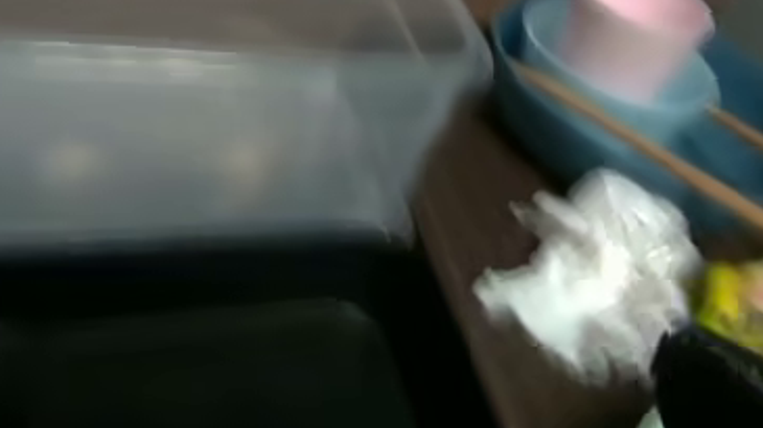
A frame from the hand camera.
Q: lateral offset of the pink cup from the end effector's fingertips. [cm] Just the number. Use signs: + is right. +15.1
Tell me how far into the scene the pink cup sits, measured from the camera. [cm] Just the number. 35.3
